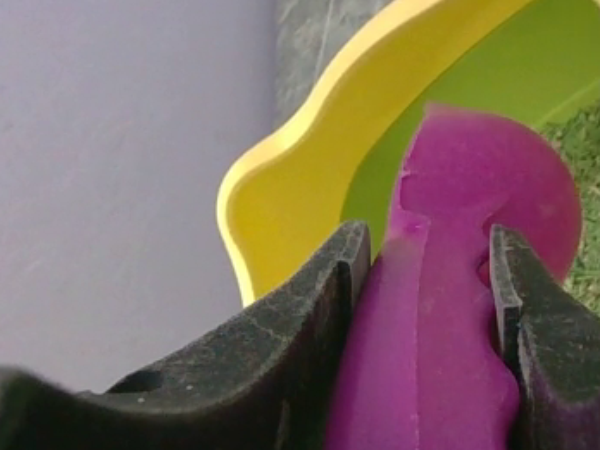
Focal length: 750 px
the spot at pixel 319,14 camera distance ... 62 centimeters
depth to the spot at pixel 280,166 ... 33 centimeters
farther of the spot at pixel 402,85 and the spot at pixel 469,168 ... the spot at pixel 402,85
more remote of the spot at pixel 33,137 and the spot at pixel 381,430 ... the spot at pixel 33,137
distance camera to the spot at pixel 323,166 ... 35 centimeters
